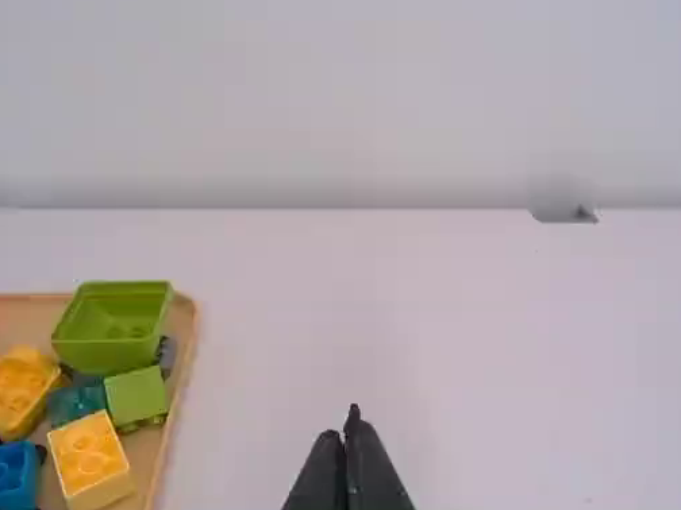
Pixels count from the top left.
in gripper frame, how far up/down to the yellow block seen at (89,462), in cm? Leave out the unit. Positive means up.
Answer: -14.3
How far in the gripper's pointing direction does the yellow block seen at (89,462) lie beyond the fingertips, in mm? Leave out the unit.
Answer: 132
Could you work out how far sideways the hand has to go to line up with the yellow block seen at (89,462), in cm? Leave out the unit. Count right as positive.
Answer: -13.5
